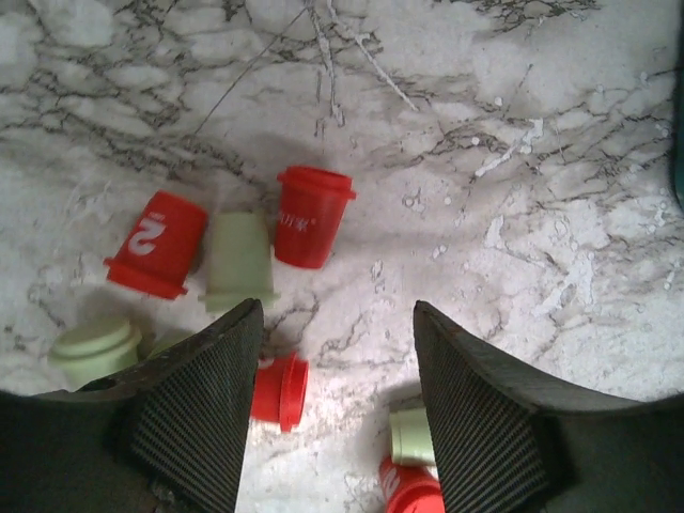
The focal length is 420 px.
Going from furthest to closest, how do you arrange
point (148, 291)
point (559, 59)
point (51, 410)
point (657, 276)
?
point (657, 276)
point (559, 59)
point (148, 291)
point (51, 410)

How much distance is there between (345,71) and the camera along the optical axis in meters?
0.204

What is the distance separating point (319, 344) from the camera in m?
0.216

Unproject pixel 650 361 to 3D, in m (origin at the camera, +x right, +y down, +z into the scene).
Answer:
(0.183, 0.061, 0.245)

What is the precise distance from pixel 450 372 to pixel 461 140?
15.1cm

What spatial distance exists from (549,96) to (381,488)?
0.756ft

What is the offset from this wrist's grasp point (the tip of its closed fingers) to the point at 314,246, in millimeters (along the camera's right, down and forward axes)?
(-5, -23, 33)

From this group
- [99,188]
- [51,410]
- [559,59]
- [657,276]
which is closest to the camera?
[51,410]

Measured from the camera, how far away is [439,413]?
0.109 m

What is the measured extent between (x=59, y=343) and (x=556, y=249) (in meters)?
0.246

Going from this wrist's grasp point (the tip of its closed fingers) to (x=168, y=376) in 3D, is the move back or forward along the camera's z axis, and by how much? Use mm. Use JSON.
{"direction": "back", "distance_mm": 70}

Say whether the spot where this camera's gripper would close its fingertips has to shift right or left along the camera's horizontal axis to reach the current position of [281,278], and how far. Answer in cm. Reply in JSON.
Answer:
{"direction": "left", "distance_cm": 2.4}

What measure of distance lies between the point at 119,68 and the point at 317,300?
0.143 m

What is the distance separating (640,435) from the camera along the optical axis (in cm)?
4.1

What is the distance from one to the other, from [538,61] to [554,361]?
164mm

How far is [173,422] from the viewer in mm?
73

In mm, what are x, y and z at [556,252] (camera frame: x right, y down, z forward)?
(118, -3, 230)

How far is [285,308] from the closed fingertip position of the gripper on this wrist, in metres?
0.066

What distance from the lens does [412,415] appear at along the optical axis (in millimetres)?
210

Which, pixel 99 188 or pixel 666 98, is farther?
pixel 666 98

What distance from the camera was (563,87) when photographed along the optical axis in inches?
8.69

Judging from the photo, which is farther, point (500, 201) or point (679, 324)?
point (679, 324)

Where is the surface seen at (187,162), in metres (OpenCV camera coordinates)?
(-0.073, -0.045, 0.198)

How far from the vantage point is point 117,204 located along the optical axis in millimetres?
195

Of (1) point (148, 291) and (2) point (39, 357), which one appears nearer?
(1) point (148, 291)

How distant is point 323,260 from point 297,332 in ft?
0.149

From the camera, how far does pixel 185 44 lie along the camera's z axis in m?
0.192
